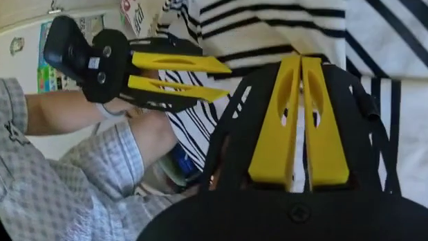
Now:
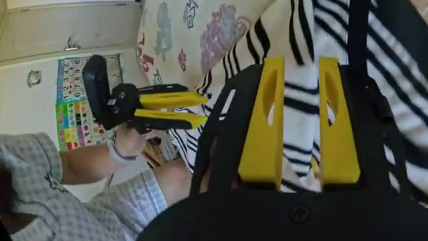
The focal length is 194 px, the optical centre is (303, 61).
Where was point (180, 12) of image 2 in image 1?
out of view
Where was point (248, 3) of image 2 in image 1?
out of view
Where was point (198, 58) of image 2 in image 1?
out of view
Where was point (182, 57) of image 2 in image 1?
out of view
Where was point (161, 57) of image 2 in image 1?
out of view
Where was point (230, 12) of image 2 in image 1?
out of view
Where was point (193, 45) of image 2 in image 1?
out of view
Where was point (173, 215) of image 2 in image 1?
on the gripper
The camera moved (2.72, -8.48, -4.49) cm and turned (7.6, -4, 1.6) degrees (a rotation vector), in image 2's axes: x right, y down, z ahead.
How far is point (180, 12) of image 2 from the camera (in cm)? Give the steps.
In image 1: out of view, so can't triangulate
Depth by eye ~ 30.5 cm
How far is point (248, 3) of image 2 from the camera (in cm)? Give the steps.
In image 1: out of view, so can't triangulate
Depth by eye ~ 20.9 cm
